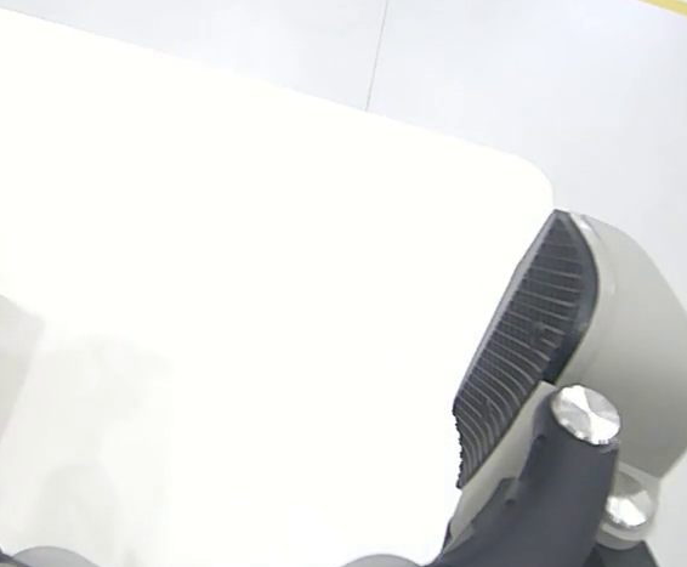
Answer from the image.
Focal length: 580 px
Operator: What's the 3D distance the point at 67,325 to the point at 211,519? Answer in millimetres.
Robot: The distance is about 131 mm.
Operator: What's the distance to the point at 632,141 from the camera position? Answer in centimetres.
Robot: Estimated at 162.0 cm.
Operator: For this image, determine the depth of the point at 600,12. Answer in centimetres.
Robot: Close to 188.3 cm.
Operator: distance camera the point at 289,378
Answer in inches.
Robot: The point at 289,378 sits about 14.3 in away.
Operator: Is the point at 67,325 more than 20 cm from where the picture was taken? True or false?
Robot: true
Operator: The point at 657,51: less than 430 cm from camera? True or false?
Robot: true
